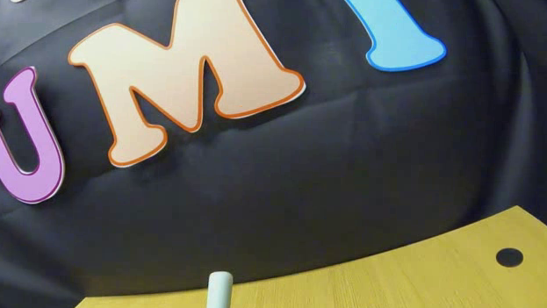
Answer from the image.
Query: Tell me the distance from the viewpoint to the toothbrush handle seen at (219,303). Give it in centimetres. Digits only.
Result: 12.5
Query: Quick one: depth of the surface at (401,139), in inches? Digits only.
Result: 17.7
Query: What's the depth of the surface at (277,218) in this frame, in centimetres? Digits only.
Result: 47.4
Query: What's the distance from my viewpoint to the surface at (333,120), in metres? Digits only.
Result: 0.446
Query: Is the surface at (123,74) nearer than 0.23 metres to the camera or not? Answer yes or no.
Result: no
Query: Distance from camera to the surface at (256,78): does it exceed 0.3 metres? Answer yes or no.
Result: yes
